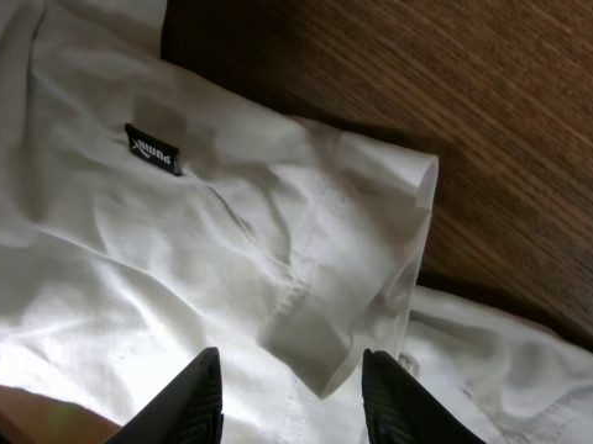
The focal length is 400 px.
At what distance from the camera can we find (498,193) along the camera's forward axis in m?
0.10

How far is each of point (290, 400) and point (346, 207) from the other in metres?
0.07

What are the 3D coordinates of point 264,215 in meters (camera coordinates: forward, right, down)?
(0.110, -0.009, -0.002)

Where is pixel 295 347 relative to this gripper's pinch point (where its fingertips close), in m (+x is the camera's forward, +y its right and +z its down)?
(0.012, -0.001, -0.001)

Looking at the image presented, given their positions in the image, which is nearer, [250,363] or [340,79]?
[340,79]

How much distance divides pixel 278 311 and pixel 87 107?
0.08 m

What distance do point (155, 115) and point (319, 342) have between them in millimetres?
78

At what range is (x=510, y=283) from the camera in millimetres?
110

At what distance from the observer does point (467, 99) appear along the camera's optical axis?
99 millimetres

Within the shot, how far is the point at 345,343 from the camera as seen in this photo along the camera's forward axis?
0.351 ft

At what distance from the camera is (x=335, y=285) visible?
0.11 m

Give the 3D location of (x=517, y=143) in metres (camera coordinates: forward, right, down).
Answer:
(0.099, 0.055, -0.020)

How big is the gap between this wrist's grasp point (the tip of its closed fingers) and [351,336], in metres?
0.02

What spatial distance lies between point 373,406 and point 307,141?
0.07m

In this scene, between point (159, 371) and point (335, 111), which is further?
point (159, 371)

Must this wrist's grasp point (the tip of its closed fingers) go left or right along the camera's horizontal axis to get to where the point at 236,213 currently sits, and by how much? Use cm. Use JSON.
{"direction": "left", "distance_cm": 1.8}

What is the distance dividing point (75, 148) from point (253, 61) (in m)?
0.06

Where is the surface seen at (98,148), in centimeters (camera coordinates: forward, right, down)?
(12.0, -5.9, -2.2)

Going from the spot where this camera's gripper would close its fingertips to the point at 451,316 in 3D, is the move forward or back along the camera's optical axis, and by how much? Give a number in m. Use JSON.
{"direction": "forward", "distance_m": 0.018}

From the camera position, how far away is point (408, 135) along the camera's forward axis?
0.349 feet

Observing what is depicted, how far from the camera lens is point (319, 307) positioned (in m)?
0.11

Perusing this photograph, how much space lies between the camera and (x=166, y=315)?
0.438 ft

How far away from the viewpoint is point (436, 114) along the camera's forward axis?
103 millimetres

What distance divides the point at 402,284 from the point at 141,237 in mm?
79

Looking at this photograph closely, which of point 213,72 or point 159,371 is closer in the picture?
point 213,72
